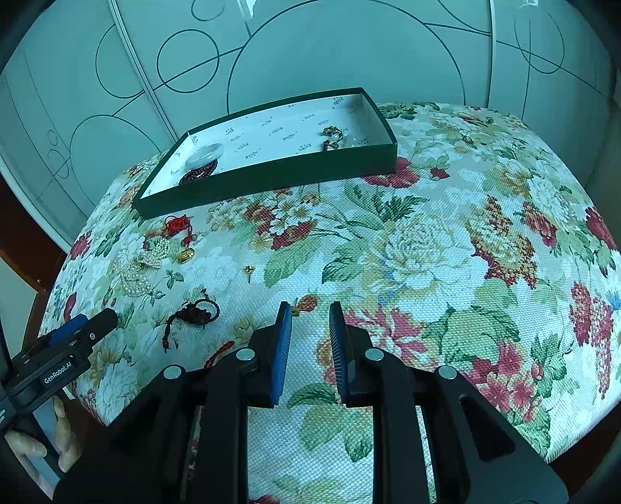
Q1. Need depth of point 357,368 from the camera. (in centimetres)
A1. 7.4 cm

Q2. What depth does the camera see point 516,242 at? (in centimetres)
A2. 14.8 cm

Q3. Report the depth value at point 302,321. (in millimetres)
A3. 154 mm

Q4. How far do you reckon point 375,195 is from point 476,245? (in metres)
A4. 0.100 m

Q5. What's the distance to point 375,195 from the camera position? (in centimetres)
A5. 21.0 cm

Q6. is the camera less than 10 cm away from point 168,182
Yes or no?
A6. no

